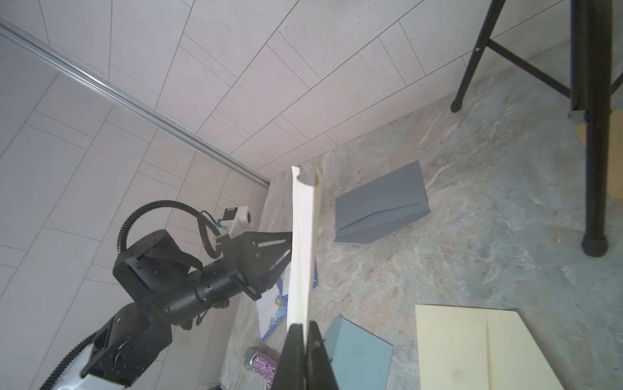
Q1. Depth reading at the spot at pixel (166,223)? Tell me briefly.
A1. Approximately 71.8 cm.

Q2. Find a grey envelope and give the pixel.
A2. (380,206)

